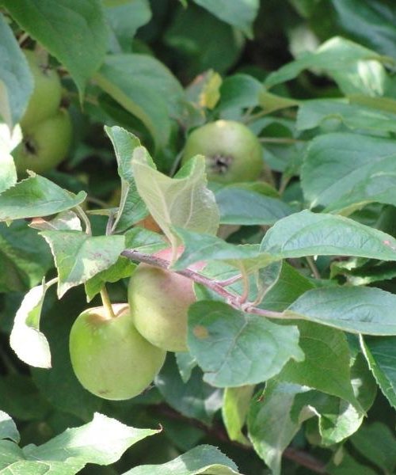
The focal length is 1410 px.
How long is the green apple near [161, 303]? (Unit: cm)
Around 5.8 cm long.
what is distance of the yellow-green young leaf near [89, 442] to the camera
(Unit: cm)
I'd estimate 89.1 cm.
